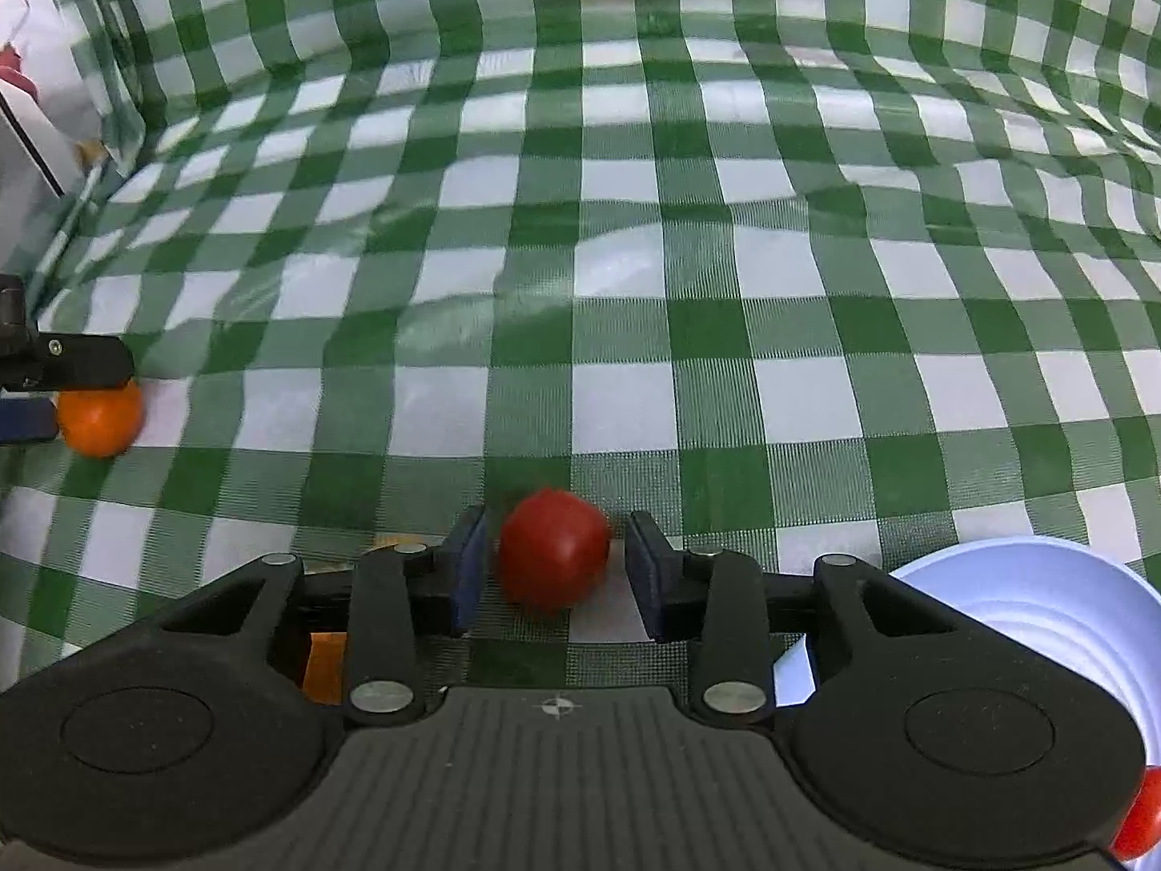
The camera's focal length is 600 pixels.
Question: Which vertical line of a 3x3 composition grid lies farther from the checked cloth near x=771, y=201: right or left?
Answer: left

Question: Between the checked cloth near x=771, y=201 and the image centre, which has the larger pixel x-coordinate, the object or the centre?
Answer: the object

Question: For a viewer looking at a mirror reflection of this photo, which item sits on the left-hand side, the orange fruit near x=99, y=421 or the red fruit near x=553, y=555?
Answer: the red fruit

Question: Would a person facing the camera see the red fruit near x=553, y=555 to the right of the orange fruit near x=99, y=421?
Answer: no

